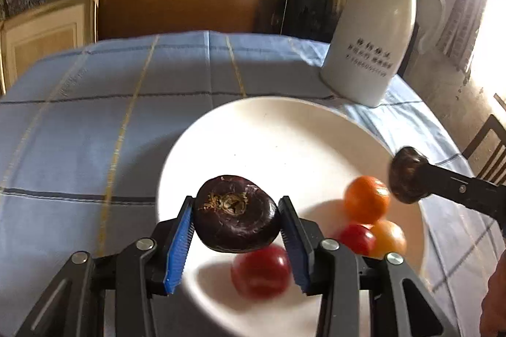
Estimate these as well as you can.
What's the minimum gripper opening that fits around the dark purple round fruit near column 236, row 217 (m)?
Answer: ~0.043 metres.
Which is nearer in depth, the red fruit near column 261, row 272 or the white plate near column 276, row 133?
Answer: The red fruit.
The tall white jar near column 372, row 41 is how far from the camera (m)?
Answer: ~0.284 metres.
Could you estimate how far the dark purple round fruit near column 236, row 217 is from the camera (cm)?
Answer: ~10.5 centimetres.
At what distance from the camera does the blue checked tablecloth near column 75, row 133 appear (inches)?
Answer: ~8.9 inches.
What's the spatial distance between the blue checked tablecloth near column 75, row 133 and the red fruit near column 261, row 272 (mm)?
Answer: ~256 millimetres.
